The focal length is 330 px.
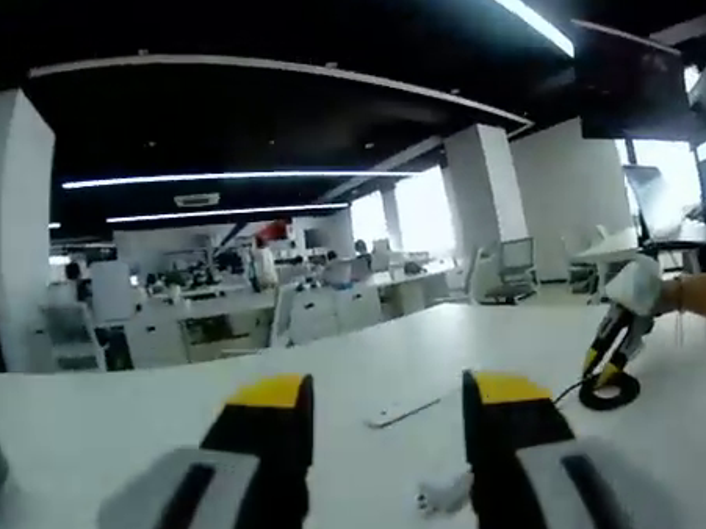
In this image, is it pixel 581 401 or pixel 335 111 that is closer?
pixel 581 401

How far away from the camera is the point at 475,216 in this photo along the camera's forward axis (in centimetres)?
457.0

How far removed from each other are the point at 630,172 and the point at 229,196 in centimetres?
586.5

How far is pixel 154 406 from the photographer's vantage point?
569 millimetres

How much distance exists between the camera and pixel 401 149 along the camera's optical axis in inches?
206.93

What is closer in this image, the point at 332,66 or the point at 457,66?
the point at 332,66

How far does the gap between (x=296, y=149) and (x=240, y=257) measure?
7.051ft

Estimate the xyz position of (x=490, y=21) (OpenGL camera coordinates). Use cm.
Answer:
(121.3, 216.2, -218.7)

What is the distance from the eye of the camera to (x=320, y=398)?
1.990 ft

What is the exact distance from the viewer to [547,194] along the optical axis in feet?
15.499

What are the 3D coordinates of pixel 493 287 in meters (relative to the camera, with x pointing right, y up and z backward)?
(1.648, -0.299, -3.660)

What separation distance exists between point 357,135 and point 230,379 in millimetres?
4229

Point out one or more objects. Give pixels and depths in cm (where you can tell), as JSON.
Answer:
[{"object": "charger", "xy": [443, 493], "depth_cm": 28.2}, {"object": "coil", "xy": [611, 392], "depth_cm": 34.9}, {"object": "counter", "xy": [108, 442]}]

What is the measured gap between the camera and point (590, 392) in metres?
0.369

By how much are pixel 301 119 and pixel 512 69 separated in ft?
8.561

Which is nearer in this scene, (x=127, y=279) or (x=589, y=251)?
(x=127, y=279)

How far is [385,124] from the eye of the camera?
13.744ft

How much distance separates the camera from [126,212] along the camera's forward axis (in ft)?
16.058
